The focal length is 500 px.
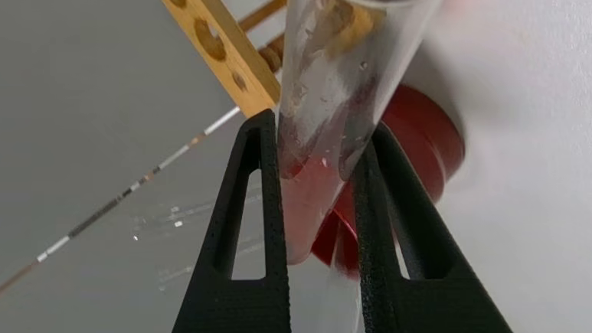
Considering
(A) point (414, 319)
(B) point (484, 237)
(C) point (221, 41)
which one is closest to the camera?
(A) point (414, 319)

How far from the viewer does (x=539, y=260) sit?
0.305m

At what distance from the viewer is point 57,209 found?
0.389m

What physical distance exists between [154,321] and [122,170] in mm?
130

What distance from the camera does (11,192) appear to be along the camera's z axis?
37.5cm

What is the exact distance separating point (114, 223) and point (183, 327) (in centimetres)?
35.7

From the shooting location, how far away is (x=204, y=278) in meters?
0.084

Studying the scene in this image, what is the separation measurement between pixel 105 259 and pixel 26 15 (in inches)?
8.20

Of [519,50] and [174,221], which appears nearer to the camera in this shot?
[519,50]

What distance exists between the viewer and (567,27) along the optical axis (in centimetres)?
19.5

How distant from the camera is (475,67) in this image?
0.796 feet

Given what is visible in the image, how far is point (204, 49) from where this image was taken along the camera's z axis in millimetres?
237

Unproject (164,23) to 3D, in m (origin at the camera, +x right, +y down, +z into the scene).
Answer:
(-0.117, -0.127, 0.426)

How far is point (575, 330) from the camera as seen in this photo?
1.066ft

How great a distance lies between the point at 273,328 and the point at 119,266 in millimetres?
366

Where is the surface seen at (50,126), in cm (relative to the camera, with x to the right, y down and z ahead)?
(-19.9, -3.2, 38.7)

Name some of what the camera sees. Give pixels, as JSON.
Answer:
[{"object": "tube", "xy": [353, 26]}]

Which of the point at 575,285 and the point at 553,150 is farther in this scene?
the point at 575,285
